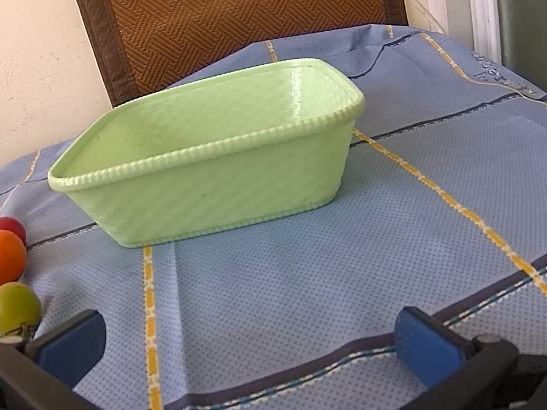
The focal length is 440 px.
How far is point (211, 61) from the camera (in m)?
0.495
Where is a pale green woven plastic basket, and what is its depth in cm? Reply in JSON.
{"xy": [250, 145], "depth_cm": 20.0}
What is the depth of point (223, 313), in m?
0.179
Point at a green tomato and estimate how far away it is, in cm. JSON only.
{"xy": [15, 310], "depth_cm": 18.3}
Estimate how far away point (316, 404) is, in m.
0.132
